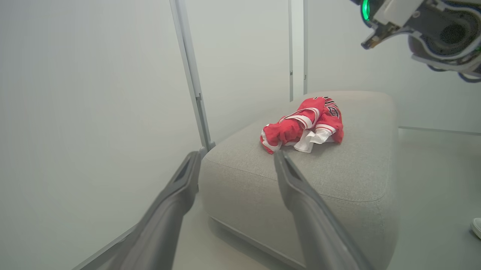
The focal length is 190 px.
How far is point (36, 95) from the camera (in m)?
0.43
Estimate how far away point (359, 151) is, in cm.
44.6
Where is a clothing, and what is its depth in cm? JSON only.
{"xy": [311, 126], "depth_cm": 47.7}
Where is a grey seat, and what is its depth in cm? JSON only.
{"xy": [348, 169], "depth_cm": 39.6}
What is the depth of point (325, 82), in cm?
132.3
